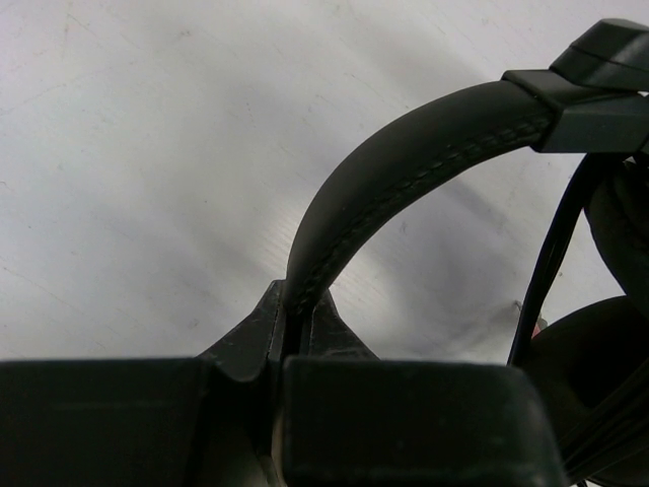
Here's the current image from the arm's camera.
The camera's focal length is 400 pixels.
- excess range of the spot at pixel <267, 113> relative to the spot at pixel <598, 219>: 9.4 centimeters.
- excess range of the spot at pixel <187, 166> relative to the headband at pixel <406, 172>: 11.1 centimeters.
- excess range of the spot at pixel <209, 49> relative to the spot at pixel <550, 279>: 5.4 centimeters.
